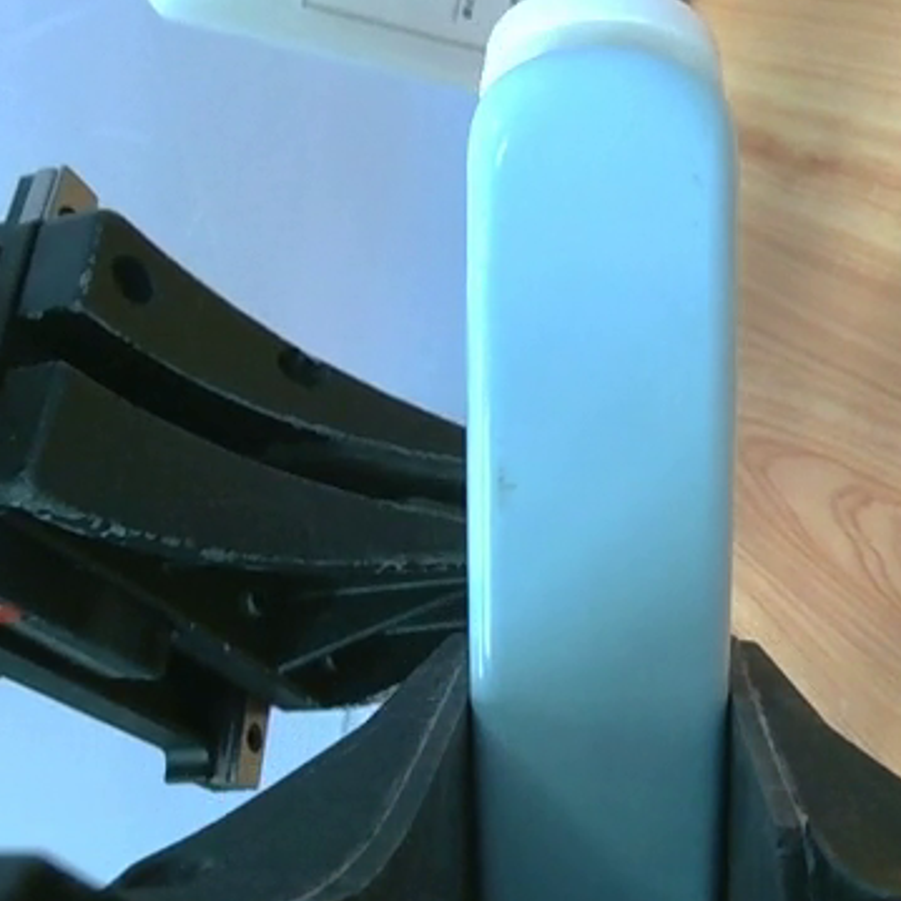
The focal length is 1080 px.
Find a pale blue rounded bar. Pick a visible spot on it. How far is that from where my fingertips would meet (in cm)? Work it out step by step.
Where the fingertips would meet: pixel (553, 667), depth ~ 14.9 cm
Pale blue rounded bar: pixel (603, 166), depth ~ 10.6 cm
Ahead = object depth - fingertip depth = 10.6 - 14.9 = -4.3 cm
Right of the fingertips ~ 0.7 cm
Down from the fingertips ~ -5.4 cm
Total distance = sqrt(ahead**2 + right**2 + down**2) = sqrt((-4.3)**2 + 0.7**2 + (-5.4)**2) = 6.9 cm
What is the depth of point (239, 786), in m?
0.21
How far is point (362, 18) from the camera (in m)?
0.31
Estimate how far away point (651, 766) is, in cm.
11.4
